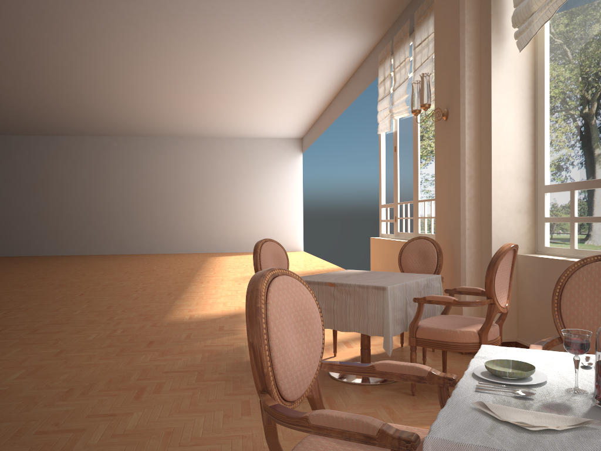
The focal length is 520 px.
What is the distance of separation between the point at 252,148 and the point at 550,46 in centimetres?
1492

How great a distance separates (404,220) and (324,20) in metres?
3.17

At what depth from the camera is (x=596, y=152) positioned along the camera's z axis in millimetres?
3309

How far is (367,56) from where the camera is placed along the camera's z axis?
9280mm

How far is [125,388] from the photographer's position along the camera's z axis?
3.36m

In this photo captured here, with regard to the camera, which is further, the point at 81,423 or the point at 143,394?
the point at 143,394

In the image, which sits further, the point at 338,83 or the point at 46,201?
the point at 46,201

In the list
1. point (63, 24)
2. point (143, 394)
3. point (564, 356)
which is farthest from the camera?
point (63, 24)

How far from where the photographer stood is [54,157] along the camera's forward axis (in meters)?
17.4

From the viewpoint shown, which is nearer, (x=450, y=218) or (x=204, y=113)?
(x=450, y=218)

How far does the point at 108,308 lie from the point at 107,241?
469 inches

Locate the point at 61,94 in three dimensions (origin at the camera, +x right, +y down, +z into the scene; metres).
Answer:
(-5.41, -3.12, 11.80)

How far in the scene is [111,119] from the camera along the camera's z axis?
48.3 feet

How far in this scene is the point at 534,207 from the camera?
3.97 meters

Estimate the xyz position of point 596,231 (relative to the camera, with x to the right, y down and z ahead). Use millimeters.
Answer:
(1885, -5, 3312)

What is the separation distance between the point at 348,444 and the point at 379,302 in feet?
5.48

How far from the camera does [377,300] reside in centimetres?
312

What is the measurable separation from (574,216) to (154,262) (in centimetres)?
1210

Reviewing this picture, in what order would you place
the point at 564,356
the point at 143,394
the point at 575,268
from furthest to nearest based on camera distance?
the point at 143,394
the point at 575,268
the point at 564,356

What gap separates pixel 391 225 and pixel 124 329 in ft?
13.5

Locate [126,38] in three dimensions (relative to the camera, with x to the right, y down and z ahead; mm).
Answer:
(-2767, -3073, 8274)

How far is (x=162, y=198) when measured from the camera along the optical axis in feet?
58.6

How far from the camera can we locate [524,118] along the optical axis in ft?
13.0
